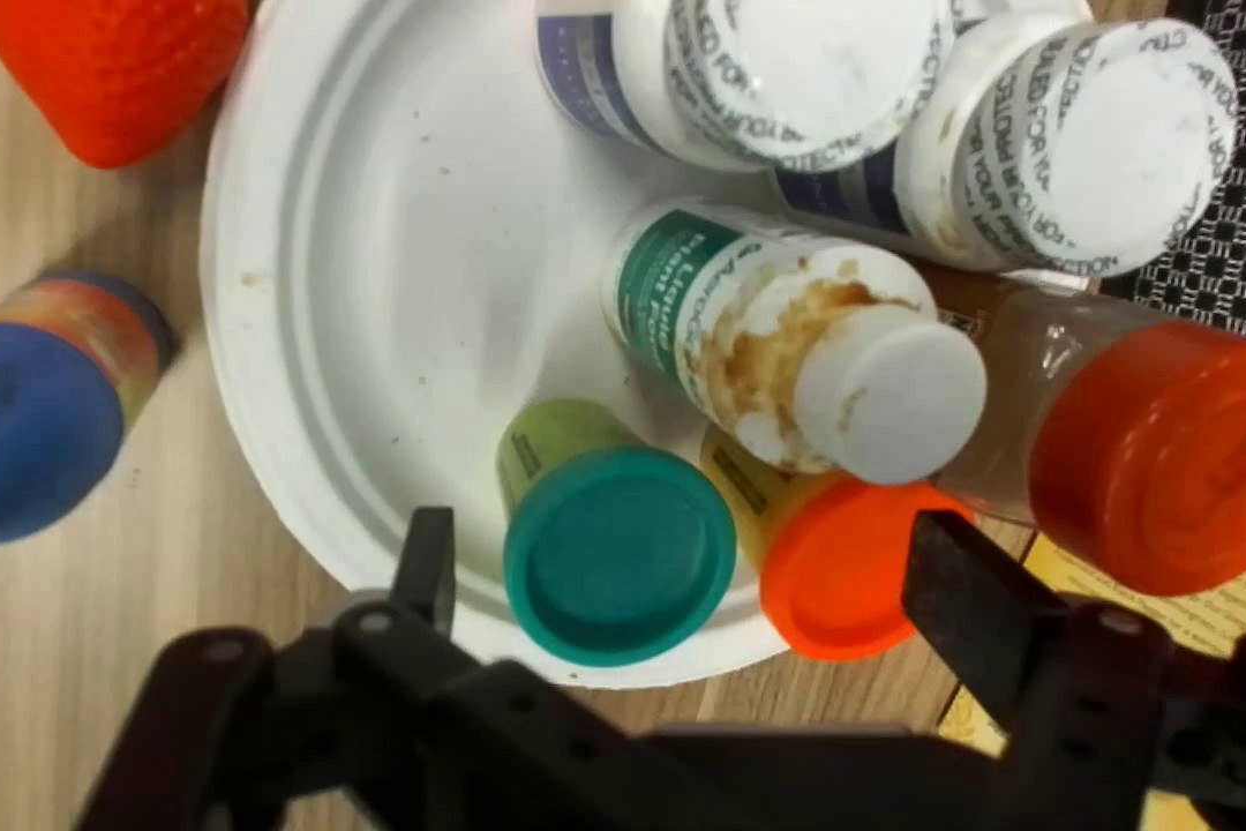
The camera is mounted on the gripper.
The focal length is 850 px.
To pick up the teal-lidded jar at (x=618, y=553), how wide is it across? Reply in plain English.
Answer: Maybe 48 millimeters.
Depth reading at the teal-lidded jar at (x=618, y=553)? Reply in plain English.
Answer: Somewhere near 182 millimeters.
